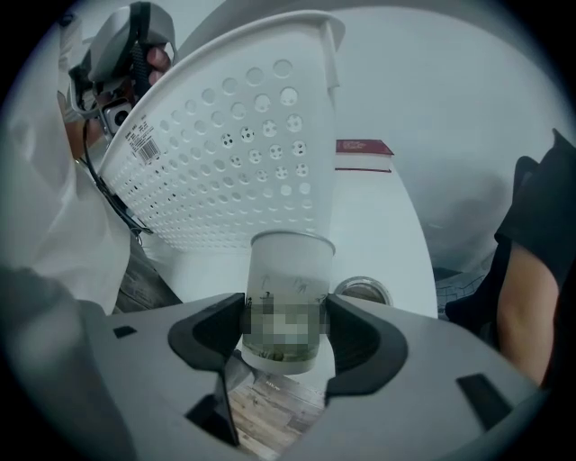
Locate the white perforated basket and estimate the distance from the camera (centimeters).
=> (243,154), 10 centimeters
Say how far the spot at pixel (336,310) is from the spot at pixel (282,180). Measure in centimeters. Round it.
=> 11
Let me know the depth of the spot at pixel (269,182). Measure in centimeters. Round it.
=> 12
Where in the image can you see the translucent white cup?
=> (288,270)
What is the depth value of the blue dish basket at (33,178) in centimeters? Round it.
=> blue dish basket not visible
